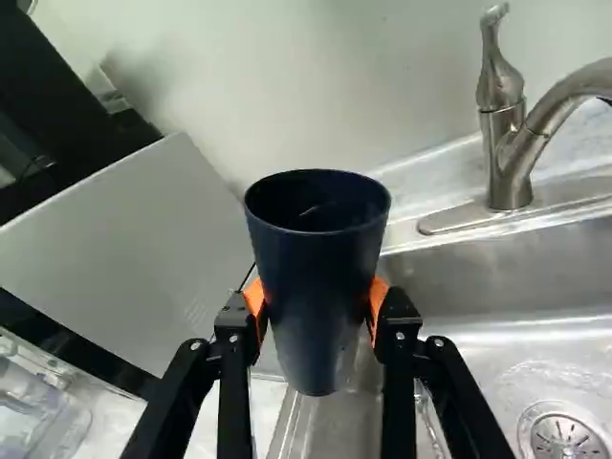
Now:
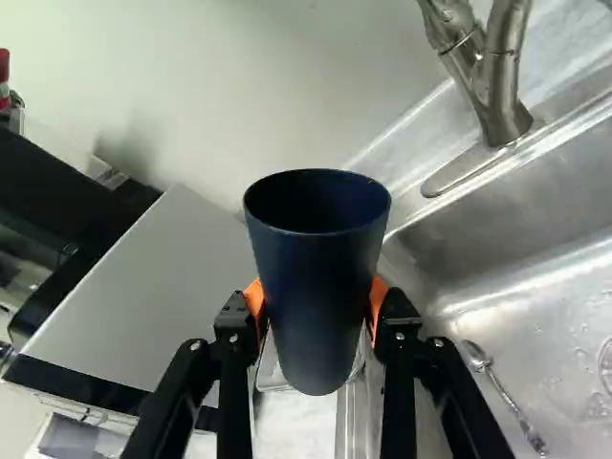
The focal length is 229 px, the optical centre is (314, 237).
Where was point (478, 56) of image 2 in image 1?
[512, 127]
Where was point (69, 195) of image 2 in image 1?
[61, 102]
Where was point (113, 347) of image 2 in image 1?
[61, 282]
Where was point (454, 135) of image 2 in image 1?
[459, 186]
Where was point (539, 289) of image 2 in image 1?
[486, 343]
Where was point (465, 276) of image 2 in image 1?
[427, 313]
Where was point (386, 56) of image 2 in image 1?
[429, 93]
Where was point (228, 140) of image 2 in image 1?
[249, 109]
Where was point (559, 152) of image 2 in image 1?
[539, 233]
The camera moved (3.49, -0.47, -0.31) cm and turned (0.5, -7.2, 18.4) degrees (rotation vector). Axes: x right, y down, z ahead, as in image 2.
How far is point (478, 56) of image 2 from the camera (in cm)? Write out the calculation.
Same point in image 1: (512, 127)
Lens distortion: small
Corrected for the turn = (512, 127) rotated by (-0.5, 7.2, -18.4) degrees = (514, 49)
Shift in x = 514 - 478 = 36 px
Pixels from centre = 514 - 314 = 200 px
Depth = (focal length * move right - pixels from centre * move ahead) / shift = (229 * 3.49 - 200 * (-0.31)) / 36 = (799.21 - (-62)) / 36 = 861.21 / 36 = 23.9 cm
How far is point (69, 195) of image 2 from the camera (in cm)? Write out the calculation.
Same point in image 1: (61, 102)
Lens distortion: too large to triangulate
Depth by eye ~ 35.6 cm
